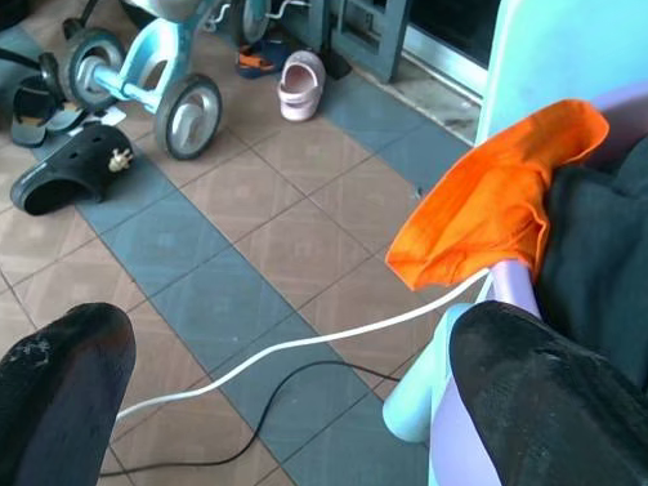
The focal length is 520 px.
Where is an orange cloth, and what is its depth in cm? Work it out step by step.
Location: (494, 200)
Edge pixels: (437, 285), (591, 105)
Size in pixels = √((591 − 437)² + (285 − 105)²) = 237 px
True size ≈ 12.3 cm
Distance = focal length × true size / size in pixels = 520 × 12.3 / 237 = 27.0 cm
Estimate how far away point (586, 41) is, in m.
0.33
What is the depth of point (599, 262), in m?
0.24
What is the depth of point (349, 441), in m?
0.84
